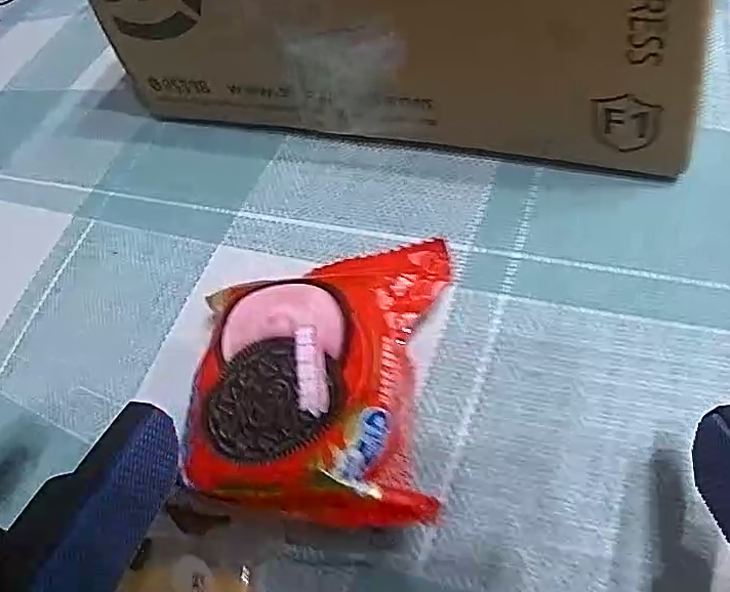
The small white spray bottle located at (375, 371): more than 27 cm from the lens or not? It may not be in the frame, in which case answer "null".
null
